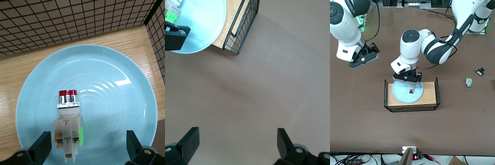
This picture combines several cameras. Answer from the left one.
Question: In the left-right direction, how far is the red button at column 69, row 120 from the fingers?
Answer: left 2.3 centimeters

